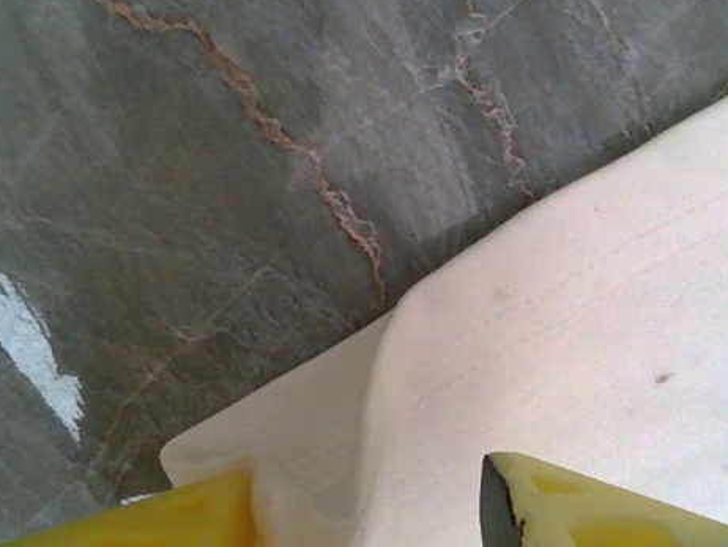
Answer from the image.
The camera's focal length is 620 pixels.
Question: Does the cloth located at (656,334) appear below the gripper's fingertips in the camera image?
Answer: No.

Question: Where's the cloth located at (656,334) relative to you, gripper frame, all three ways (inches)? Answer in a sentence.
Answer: The fingertips will meet the cloth after a gripper-frame move of 2.0 inches right, 0.5 inches up and 0.9 inches forward.

